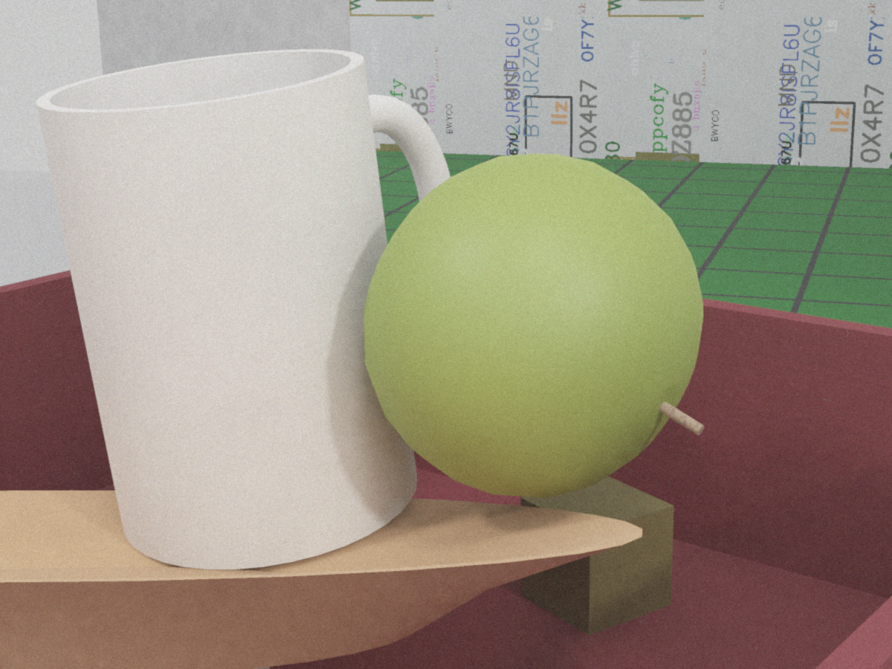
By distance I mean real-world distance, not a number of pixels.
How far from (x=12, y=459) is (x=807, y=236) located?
531 millimetres

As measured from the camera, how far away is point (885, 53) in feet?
3.38

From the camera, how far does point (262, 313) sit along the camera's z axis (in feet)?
1.04

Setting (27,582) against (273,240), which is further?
(273,240)

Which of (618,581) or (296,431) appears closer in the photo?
(296,431)

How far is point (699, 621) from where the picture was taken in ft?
1.21

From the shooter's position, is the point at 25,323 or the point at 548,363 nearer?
the point at 548,363

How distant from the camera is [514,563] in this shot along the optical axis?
21.4 cm

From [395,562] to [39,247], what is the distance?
159.77 inches

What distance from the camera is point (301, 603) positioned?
206 millimetres

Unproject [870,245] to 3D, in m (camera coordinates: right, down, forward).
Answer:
(0.239, -0.050, 0.802)

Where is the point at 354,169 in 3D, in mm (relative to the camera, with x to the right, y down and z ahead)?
(-21, -38, 328)

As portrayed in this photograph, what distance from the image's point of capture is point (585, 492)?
0.38 meters

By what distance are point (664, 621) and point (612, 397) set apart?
96 mm

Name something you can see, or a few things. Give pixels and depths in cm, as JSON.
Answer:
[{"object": "block", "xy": [612, 572], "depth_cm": 36.1}]

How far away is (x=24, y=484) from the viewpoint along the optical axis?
439mm

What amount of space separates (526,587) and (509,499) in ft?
0.23

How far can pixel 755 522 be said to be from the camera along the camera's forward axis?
0.40m
